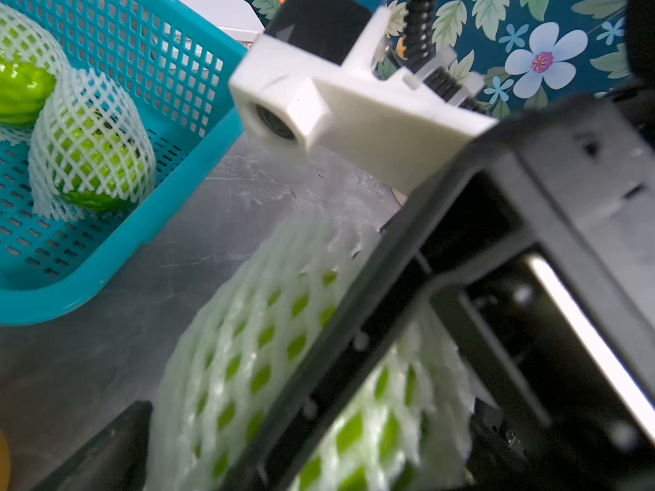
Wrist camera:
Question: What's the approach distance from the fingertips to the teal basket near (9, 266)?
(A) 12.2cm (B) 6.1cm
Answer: A

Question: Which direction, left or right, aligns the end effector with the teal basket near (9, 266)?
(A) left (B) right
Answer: A

